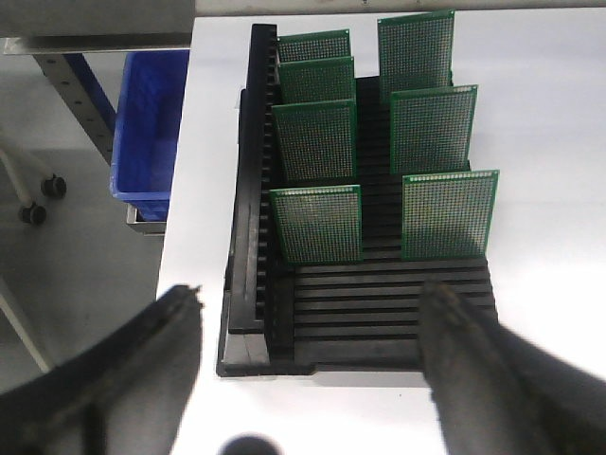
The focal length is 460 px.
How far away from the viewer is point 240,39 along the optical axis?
19.42 inches

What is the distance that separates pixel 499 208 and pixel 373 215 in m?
0.116

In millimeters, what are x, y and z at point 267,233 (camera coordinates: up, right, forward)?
(-17, -23, 292)

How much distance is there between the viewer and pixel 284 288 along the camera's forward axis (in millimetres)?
338

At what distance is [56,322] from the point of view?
1.109 meters

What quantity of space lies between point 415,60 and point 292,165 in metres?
0.135

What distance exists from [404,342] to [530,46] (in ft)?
1.139

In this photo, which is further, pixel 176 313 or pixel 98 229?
pixel 98 229

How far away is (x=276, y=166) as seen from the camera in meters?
0.341

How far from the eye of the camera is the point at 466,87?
327 mm

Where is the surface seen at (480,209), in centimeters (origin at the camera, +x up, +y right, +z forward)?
(-0.2, 11.8, 31.3)

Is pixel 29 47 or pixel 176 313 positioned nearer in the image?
pixel 176 313

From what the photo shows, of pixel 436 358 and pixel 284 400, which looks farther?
pixel 284 400

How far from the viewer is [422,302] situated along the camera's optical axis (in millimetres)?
111

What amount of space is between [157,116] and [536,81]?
81.3 centimetres

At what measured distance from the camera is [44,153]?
1.337 metres

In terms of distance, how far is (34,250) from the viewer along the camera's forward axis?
1.197m

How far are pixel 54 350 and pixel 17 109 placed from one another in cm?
76.4

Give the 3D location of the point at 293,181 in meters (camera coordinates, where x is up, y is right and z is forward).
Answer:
(0.021, -0.009, 0.385)

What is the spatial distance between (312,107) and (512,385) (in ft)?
0.915

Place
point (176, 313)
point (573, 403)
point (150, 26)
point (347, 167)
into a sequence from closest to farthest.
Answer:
1. point (573, 403)
2. point (176, 313)
3. point (347, 167)
4. point (150, 26)

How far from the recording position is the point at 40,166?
118.9cm

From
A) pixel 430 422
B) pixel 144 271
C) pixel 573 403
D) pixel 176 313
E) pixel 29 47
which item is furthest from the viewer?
pixel 144 271
